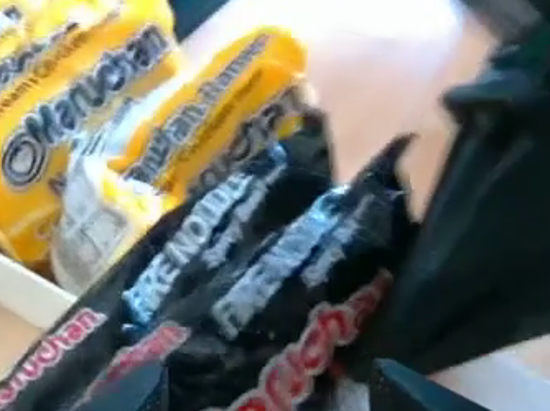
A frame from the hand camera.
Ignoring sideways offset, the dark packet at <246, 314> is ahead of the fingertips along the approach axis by 1.7 centimetres.
